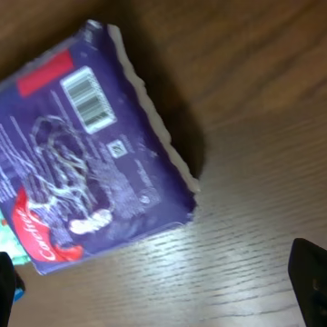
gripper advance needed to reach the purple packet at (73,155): 8.7 centimeters
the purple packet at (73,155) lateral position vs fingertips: 4.1 centimeters to the left
